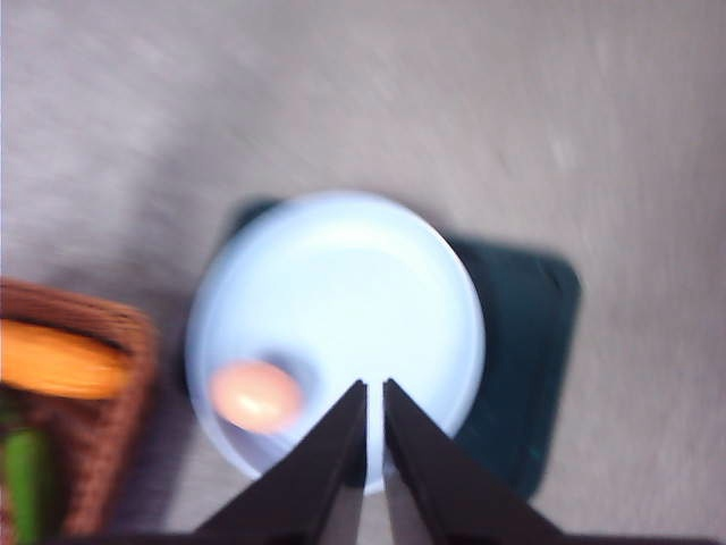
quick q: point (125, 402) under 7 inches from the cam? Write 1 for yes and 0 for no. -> 0
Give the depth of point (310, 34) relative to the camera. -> 18.2 inches
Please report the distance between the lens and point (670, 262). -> 12.7 inches
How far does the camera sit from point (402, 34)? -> 17.1 inches
